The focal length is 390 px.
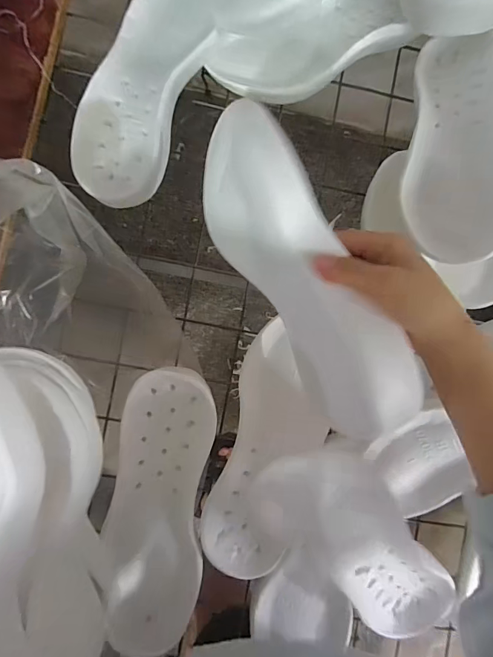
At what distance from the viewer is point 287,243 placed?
0.306 metres

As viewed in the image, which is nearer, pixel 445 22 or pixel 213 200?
pixel 213 200

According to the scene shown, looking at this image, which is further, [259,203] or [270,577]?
[270,577]

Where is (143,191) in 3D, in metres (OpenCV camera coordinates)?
(-0.112, -0.148, 0.425)

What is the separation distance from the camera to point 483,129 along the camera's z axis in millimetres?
414

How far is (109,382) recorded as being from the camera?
464 mm

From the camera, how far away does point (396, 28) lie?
42.6 cm

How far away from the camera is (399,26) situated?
0.425 meters

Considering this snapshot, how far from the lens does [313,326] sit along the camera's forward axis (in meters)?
0.309

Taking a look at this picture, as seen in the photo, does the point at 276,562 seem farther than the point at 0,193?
Yes

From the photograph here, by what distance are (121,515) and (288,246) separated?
0.351 m

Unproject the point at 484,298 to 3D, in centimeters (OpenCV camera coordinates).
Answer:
(25.6, -3.2, 42.2)

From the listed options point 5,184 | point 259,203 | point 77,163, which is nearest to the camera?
point 259,203

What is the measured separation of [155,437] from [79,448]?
0.148 meters

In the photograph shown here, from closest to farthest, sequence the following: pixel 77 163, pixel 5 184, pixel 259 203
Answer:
1. pixel 259 203
2. pixel 5 184
3. pixel 77 163

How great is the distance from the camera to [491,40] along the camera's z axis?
1.466ft

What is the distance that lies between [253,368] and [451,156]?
31.7 cm

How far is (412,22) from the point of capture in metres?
0.429

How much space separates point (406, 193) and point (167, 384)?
339 millimetres

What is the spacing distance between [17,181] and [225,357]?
27.5 cm

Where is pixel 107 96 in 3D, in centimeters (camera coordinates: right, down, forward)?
(-14.9, -24.8, 42.0)

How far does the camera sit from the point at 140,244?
0.463 meters

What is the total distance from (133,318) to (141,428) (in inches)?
5.04
